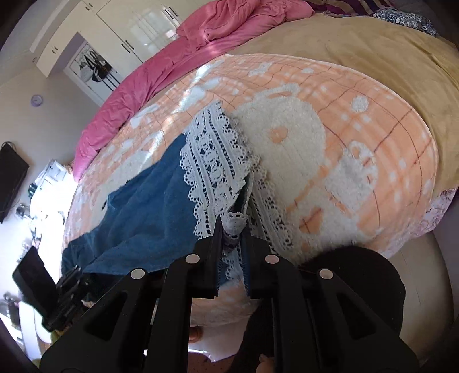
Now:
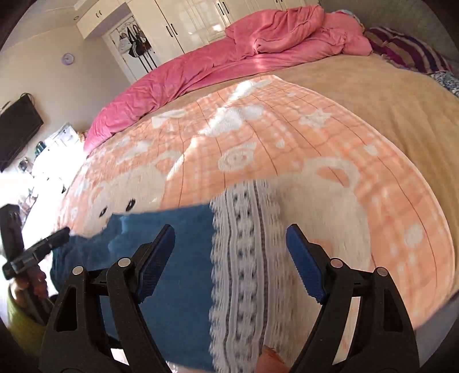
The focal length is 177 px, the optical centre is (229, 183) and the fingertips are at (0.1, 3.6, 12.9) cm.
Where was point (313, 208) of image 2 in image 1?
[265, 114]
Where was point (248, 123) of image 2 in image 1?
[209, 91]
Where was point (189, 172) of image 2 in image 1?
[169, 138]
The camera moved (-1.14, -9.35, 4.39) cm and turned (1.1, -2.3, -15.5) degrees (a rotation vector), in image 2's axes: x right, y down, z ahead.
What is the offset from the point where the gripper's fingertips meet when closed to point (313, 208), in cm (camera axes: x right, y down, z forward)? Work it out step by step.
Same point in image 1: (265, 114)
Lens distortion: too large to triangulate
Estimated depth ≈ 17.0 cm
Right of the camera ≈ 8.9 cm
Down from the camera ≈ 2.6 cm
From the fingertips = (right, down, depth) − fingertips = (8.9, 2.6, 17.0) − (0.1, 3.6, 12.9) = (8.8, -1.0, 4.1) cm
Would closing now pinch that exact spot? no
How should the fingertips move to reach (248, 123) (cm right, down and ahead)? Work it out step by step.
Same point in image 1: (209, 91)
Lens distortion: too large to triangulate
Estimated depth ≈ 33.4 cm
Right of the camera ≈ 3.9 cm
Down from the camera ≈ -11.7 cm
From the fingertips = (right, down, depth) − fingertips = (3.9, -11.7, 33.4) − (0.1, 3.6, 12.9) = (3.8, -15.3, 20.5) cm
Would closing now pinch that exact spot? no
